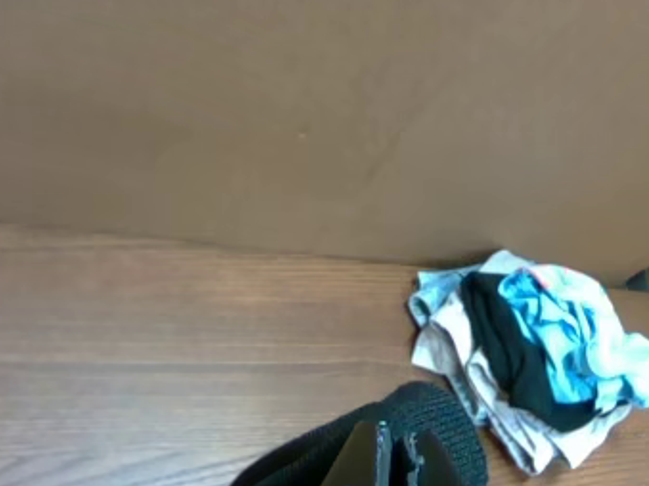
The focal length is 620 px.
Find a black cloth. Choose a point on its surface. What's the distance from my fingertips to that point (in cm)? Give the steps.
Where the fingertips would meet: pixel (395, 453), depth: about 9.5 cm
Black cloth: pixel (512, 353), depth: about 74.2 cm
Forward = object depth - fingertip depth = 74.2 - 9.5 = 64.7 cm
Right of the fingertips: about 13.2 cm
Down from the fingertips: about 10.9 cm
Distance = sqrt(forward^2 + right^2 + down^2) = sqrt(64.7^2 + 13.2^2 + 10.9^2) = 66.9 cm
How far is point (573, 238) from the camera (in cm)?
95.6
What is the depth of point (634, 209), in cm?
91.9
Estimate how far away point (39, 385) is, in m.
0.575
